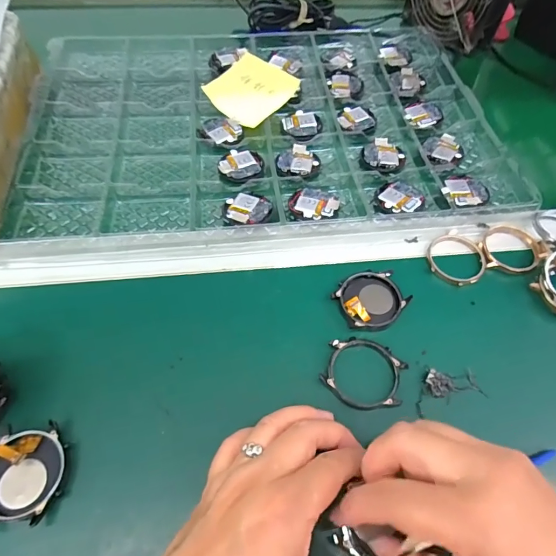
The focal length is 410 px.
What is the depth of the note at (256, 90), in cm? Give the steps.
Opposite edges: (221, 112), (279, 67)
Actual size ~ 7.6 cm
Size in pixels = sqrt((279 - 221)**2 + (112 - 67)**2) = 73 px
Distance = focal length * actual size / size in pixels = 410 * 7.6 / 73 = 42.7 cm
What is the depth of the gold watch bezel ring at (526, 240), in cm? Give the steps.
Opposite edges: (482, 250), (546, 250)
Actual size ~ 5.2 cm
Size in pixels = 546 - 482 = 64 px
Distance = focal length * actual size / size in pixels = 410 * 5.2 / 64 = 33.3 cm
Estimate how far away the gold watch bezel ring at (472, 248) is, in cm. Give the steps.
Opposite edges: (426, 259), (486, 259)
Actual size ~ 4.8 cm
Size in pixels = 486 - 426 = 60 px
Distance = focal length * actual size / size in pixels = 410 * 4.8 / 60 = 32.8 cm
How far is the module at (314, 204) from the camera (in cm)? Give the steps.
Opposite edges: (287, 203), (340, 203)
Actual size ~ 4.6 cm
Size in pixels = 340 - 287 = 53 px
Distance = focal length * actual size / size in pixels = 410 * 4.6 / 53 = 35.6 cm
